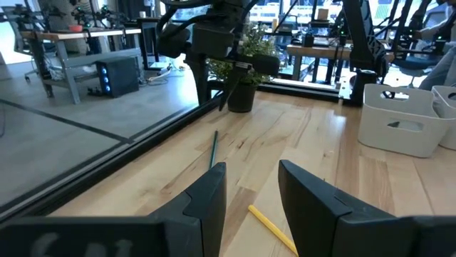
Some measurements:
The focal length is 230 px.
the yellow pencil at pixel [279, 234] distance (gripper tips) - 198 millimeters
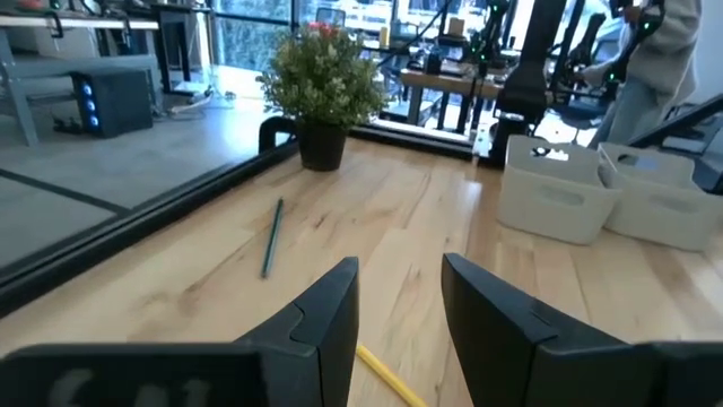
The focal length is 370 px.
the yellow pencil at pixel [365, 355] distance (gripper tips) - 196 millimeters
